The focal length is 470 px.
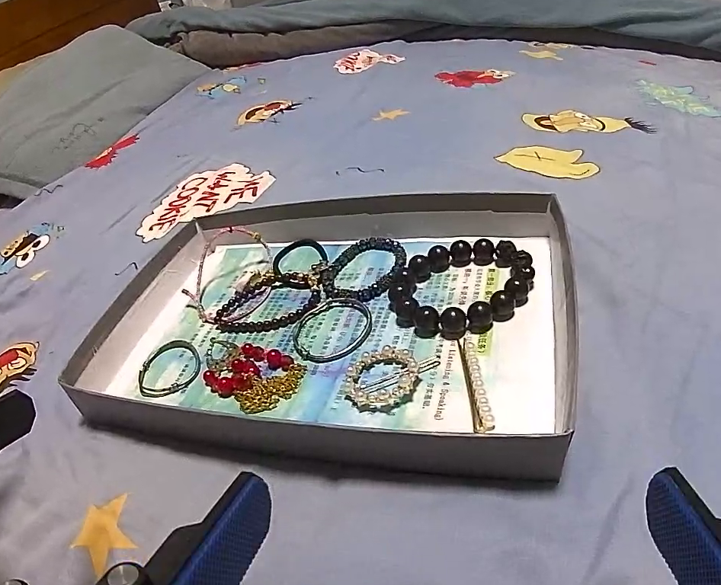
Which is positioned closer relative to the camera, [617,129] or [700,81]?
[617,129]

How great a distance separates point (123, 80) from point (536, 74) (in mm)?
950

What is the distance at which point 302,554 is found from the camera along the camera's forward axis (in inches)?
6.67

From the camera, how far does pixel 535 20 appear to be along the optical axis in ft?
3.049

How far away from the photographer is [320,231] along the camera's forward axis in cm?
35.8

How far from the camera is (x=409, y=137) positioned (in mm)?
516

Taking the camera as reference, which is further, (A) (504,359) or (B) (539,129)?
(B) (539,129)

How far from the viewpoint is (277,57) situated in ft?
3.693

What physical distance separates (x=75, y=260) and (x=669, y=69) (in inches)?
39.39

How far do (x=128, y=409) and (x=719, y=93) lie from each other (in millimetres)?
880

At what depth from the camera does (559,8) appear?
35.61 inches

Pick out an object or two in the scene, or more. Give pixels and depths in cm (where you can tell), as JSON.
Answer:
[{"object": "gold bar clip", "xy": [478, 389], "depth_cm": 21.5}, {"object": "shallow grey tray", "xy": [323, 439], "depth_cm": 18.7}, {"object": "black bead bracelet", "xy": [459, 298]}, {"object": "pearl ring brooch", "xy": [382, 377]}]

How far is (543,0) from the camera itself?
0.919 meters

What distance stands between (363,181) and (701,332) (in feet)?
1.057

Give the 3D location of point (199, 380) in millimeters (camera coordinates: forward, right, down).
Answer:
(270, -99, 50)

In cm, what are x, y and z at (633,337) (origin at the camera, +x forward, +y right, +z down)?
(21.6, 14.3, 2.1)

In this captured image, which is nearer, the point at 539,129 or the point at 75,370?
the point at 75,370

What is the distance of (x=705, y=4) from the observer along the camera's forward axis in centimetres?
74.9
